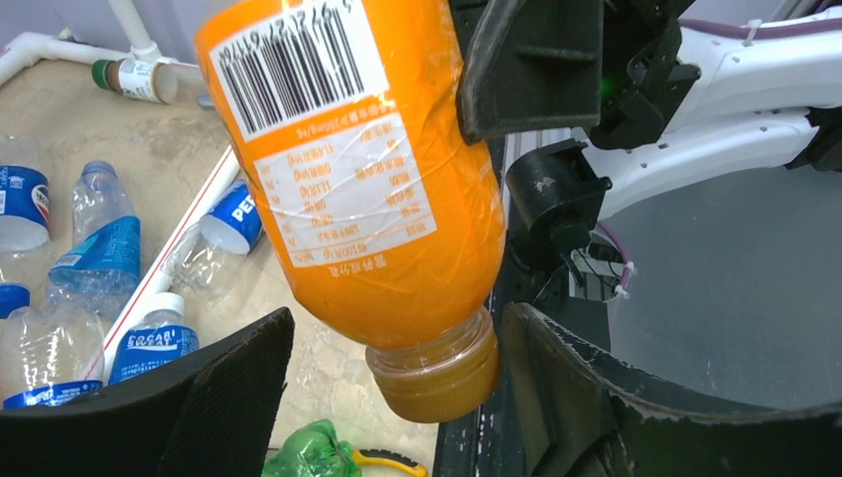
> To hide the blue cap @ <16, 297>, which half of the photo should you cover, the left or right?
left
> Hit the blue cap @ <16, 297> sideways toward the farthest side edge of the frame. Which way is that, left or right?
right
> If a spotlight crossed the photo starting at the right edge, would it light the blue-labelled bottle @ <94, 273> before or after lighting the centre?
after
